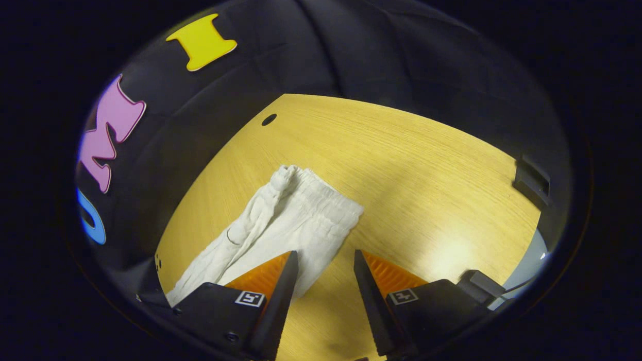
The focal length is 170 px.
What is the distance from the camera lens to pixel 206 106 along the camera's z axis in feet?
1.178

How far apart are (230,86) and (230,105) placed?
0.241 ft

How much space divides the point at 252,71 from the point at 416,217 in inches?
23.12

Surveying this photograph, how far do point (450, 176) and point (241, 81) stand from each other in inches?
22.75

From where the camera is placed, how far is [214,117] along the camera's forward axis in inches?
15.84

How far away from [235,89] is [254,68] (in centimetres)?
9.9

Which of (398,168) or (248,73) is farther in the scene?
(248,73)

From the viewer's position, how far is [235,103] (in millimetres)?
422

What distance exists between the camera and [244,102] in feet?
1.449

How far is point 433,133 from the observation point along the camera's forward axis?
0.183 metres

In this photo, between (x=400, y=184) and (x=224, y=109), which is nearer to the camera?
(x=400, y=184)

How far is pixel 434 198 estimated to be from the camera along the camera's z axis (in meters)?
0.144

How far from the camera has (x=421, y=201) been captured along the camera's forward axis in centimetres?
14.9

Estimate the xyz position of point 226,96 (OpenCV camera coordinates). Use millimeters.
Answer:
(-290, -295, 386)

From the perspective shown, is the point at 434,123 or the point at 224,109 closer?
the point at 434,123

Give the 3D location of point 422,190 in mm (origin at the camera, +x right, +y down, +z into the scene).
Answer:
(110, 12, 154)

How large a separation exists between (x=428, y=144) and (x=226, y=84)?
0.537 meters

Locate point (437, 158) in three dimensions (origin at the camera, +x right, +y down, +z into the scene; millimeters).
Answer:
(142, -31, 164)

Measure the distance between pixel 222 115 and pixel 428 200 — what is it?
567mm

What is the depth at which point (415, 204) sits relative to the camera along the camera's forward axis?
15.0 cm

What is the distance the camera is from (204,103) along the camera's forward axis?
0.347 meters
